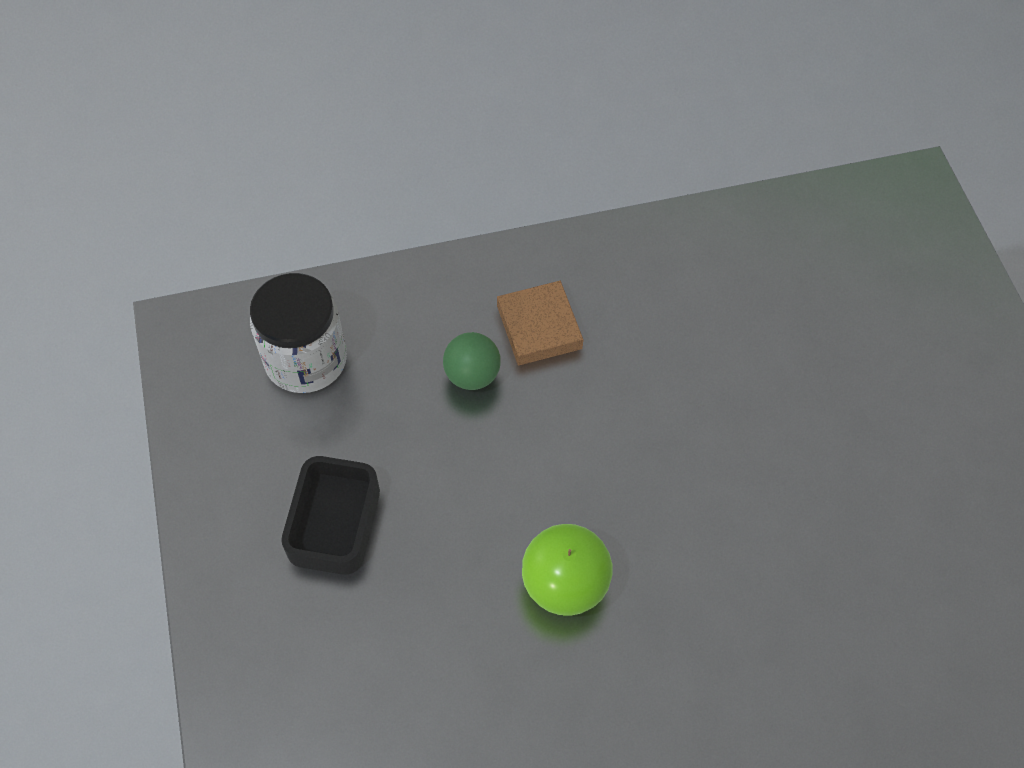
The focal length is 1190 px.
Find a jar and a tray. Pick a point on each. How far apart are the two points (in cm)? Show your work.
Jar: pixel (298, 332), depth ≈ 110.1 cm
Tray: pixel (331, 515), depth ≈ 111.9 cm
Gap in the image plane ≈ 17.3 cm
Depth gap = 111.9 - 110.1 = 1.8 cm
Straight-line distance = √(gap in the image plane² + depth gap²) = √(17.3² + 1.8²) = 17.4 cm
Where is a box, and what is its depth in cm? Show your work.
Position in the image: (539, 322)
Opposite edges: (506, 331), (572, 314)
Size in the image = √((572 - 506)² + (331 - 314)²) = 68 px
True size ≈ 6.9 cm
Depth = focal length × true size / size in the image = 1190 × 6.9 / 68 = 120.8 cm
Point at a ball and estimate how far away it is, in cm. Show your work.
Position in the image: (471, 361)
Opposite edges: (443, 361), (500, 361)
Size in the image = 500 - 443 = 57 px
True size ≈ 5.5 cm
Depth = focal length × true size / size in the image = 1190 × 5.5 / 57 = 114.8 cm
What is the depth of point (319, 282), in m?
1.13
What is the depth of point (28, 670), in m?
1.91
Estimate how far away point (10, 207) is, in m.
2.34
